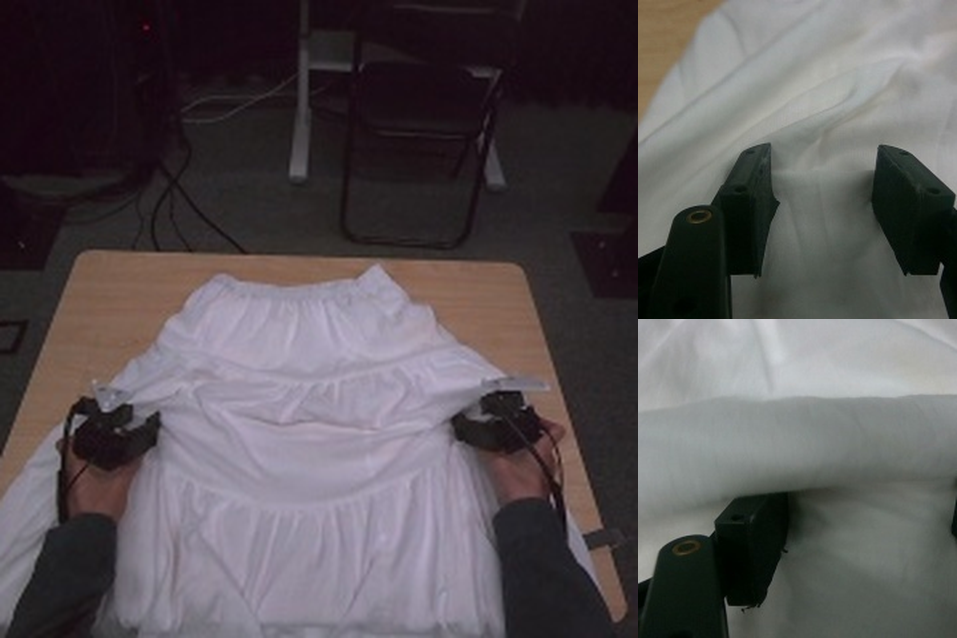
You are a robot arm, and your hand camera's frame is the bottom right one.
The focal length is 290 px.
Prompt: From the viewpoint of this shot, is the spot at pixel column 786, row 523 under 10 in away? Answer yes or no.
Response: yes

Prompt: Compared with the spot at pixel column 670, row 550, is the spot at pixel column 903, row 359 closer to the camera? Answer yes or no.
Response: no

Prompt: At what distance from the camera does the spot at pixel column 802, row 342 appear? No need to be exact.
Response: ~6 in

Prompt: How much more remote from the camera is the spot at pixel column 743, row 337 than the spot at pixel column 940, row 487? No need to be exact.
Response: ~3 in

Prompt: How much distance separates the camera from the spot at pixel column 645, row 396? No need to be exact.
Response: ~6 in

